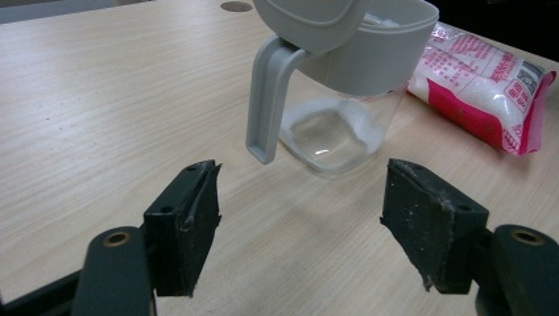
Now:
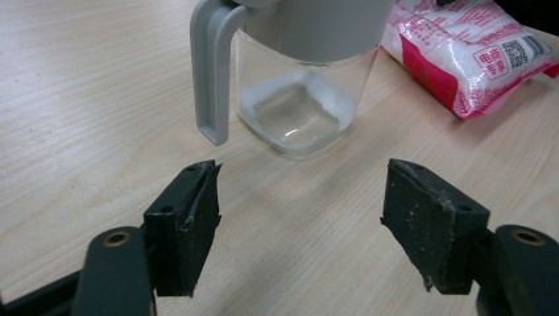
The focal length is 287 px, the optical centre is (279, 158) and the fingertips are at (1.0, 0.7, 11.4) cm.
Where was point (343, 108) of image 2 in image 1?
[372, 133]
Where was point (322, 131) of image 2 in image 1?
[352, 152]
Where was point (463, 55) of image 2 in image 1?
[495, 92]
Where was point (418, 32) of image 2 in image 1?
[444, 72]
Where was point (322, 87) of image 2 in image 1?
[353, 114]
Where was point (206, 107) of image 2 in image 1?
[256, 130]
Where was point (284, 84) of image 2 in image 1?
[317, 109]
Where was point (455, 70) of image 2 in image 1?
[492, 108]
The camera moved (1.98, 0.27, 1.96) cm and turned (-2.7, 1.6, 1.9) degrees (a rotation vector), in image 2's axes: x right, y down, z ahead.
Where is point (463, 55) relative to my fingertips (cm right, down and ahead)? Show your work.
Same point in image 1: (495, 92)
Lens distortion: too large to triangulate
Depth: about 20.9 cm
Right of the camera = (x - centre x) * depth / focal length = (463 - 279) * 20.9 / 287 = 13.4 cm
Down from the camera = (y - centre y) * depth / focal length = (55 - 158) * 20.9 / 287 = -7.5 cm
Offset = (right, down, depth) - fingertips = (13.4, -7.5, 20.9) - (1.0, 0.7, 11.4) = (12.4, -8.2, 9.5) cm
Between the fingers? no
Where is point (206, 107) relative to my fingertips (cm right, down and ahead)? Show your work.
Same point in image 1: (256, 130)
Lens distortion: small
With the camera's turn undone = (256, 130) rotated by (2.7, -1.6, -1.9) degrees = (247, 117)
Parallax in x = 247 - 206 = 41 px
Pixels from centre = 247 - 279 = -32 px
Depth = (focal length * move right - pixels from centre * move ahead) / parallax = (287 * 1.98 - (-32) * 1.96) / 41 = (568.26 - (-62.72)) / 41 = 630.98 / 41 = 15.4 cm
Right of the camera = (x - centre x) * depth / focal length = (206 - 279) * 15.4 / 287 = -3.9 cm
Down from the camera = (y - centre y) * depth / focal length = (107 - 158) * 15.4 / 287 = -2.7 cm
Offset = (right, down, depth) - fingertips = (-3.9, -2.7, 15.4) - (1.0, 0.7, 11.4) = (-4.9, -3.4, 4.0) cm
Between the fingers? no
